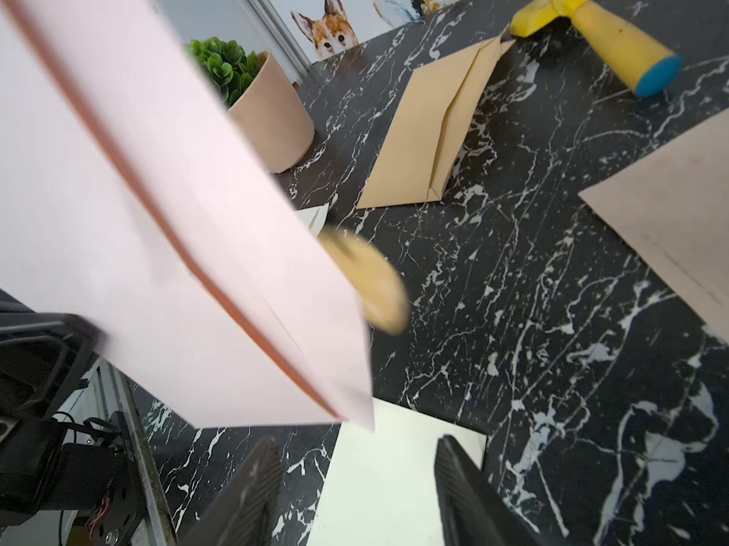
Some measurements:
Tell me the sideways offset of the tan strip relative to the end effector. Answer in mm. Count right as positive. -63
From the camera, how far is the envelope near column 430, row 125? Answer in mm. 339
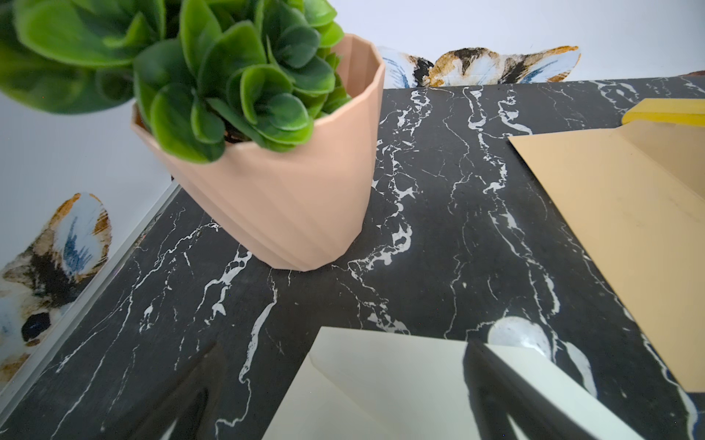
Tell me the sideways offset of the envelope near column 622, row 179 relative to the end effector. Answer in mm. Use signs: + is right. +243
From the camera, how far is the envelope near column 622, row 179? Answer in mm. 215
